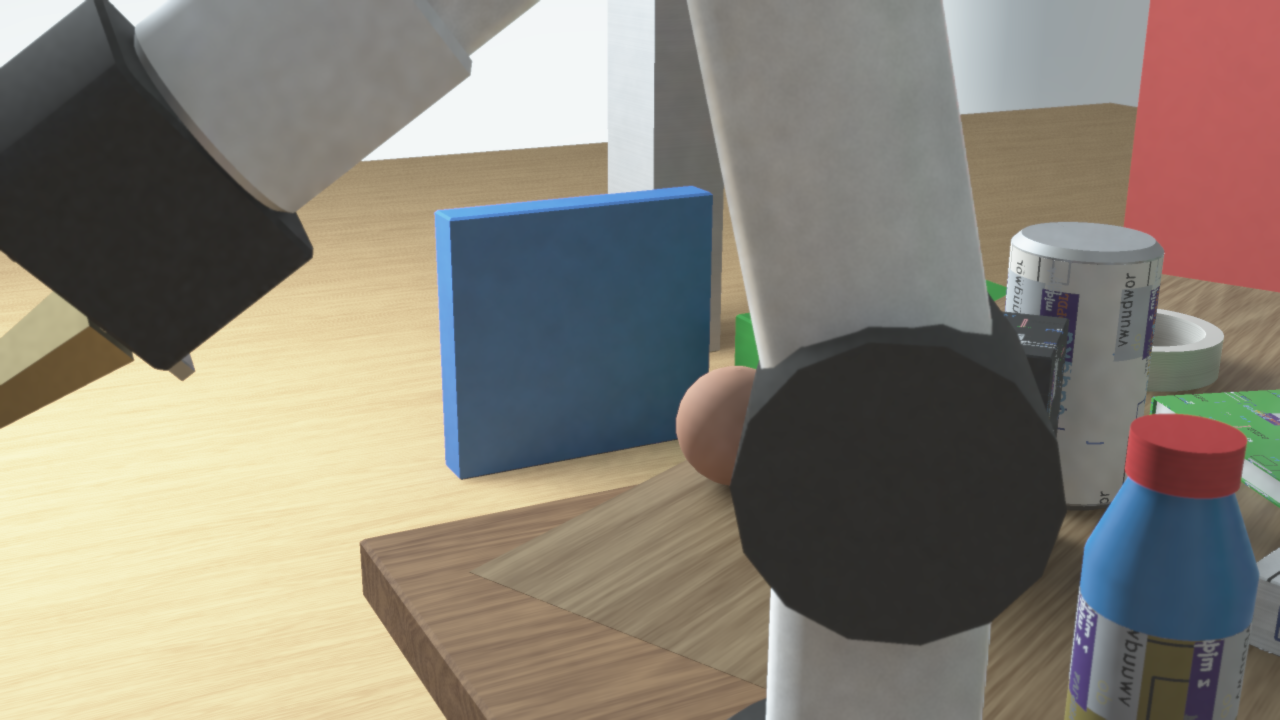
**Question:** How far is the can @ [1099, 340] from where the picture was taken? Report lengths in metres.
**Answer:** Around 0.602 m

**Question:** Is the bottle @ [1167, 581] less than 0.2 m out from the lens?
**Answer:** No

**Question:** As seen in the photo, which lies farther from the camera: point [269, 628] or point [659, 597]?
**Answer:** Point [269, 628]

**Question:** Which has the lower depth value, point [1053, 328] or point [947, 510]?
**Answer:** Point [947, 510]

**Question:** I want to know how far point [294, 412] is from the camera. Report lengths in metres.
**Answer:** Around 2.525 m

